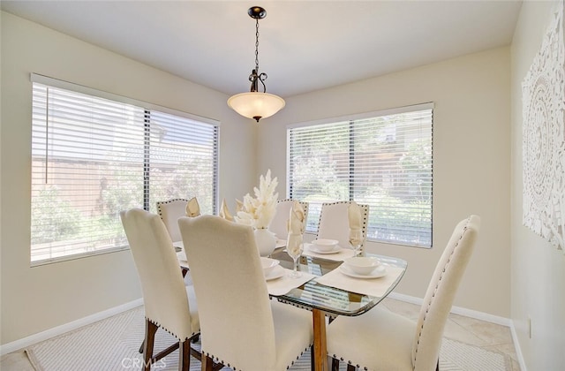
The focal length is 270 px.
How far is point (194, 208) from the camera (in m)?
1.991
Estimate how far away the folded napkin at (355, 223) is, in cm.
178.2
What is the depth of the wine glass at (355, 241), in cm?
178.0
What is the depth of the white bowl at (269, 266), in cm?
158.5
